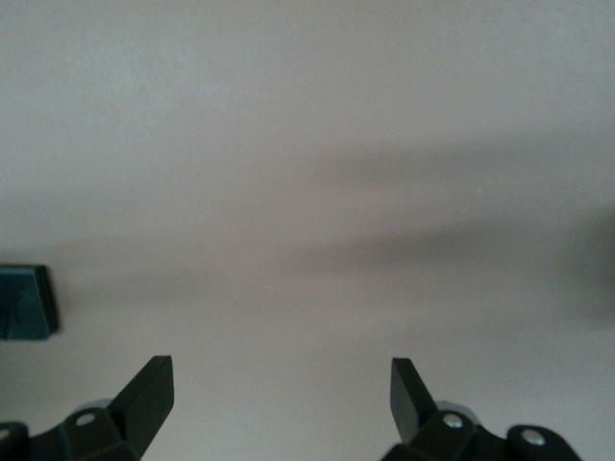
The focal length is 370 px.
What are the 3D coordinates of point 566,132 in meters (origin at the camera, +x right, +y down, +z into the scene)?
(0.240, -0.094, 0.344)

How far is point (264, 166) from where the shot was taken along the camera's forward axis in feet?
1.17

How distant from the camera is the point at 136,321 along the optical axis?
409 mm

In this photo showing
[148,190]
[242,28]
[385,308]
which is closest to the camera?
[242,28]

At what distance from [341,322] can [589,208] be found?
276 mm

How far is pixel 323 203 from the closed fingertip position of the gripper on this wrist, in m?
0.22

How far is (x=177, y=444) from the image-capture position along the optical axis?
0.46 meters

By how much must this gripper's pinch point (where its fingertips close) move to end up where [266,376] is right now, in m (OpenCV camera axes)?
(-0.039, 0.109, 0.267)

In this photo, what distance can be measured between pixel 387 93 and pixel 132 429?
12.37 inches

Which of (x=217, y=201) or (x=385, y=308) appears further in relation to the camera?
(x=385, y=308)

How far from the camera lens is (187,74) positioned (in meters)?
0.33

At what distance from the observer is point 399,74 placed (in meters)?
0.33

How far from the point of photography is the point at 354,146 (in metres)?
0.35

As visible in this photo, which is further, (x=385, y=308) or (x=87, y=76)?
(x=385, y=308)

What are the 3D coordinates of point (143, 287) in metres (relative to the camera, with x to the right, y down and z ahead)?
(-0.178, 0.060, 0.396)

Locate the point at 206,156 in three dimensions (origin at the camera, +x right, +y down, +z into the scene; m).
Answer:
(-0.099, -0.072, 0.352)

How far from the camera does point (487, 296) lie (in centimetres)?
39.7

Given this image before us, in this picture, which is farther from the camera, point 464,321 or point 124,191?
point 464,321

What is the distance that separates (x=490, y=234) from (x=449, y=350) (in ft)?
0.46

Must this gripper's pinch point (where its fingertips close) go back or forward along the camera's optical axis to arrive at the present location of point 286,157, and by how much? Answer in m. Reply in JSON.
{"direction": "forward", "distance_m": 0.189}

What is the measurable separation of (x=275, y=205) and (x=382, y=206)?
10.6 cm

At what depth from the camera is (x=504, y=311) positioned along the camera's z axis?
40.3 centimetres

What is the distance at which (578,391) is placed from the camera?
436 mm

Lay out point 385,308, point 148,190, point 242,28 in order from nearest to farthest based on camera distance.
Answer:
point 242,28, point 148,190, point 385,308

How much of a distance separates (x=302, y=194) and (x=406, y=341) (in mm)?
204

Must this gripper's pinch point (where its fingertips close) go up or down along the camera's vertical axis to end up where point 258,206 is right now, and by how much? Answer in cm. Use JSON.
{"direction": "up", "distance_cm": 8.5}

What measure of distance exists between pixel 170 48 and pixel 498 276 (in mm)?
388
